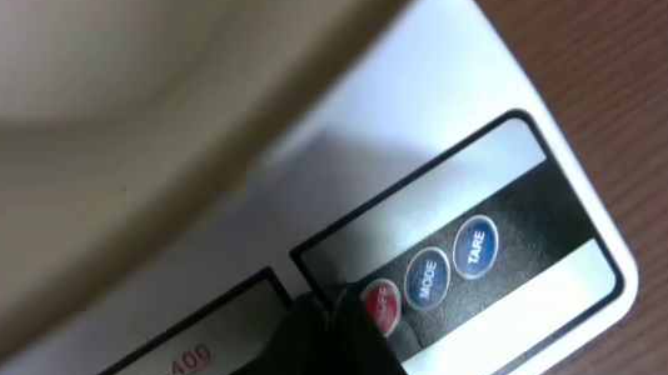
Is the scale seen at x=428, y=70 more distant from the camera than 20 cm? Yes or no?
no
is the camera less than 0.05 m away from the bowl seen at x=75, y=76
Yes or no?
no
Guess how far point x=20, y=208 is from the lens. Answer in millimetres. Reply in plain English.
Looking through the camera, point x=20, y=208 is about 90 mm away.
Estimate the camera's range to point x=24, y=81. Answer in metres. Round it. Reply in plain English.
From the viewpoint of this photo, point x=24, y=81 is 0.10 m away.
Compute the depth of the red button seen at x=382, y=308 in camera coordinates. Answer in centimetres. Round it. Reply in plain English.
The camera is separated from the red button seen at x=382, y=308 by 10 cm.
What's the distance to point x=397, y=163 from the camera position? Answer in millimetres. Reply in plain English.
The z-distance from the camera to point x=397, y=163 is 98 mm.
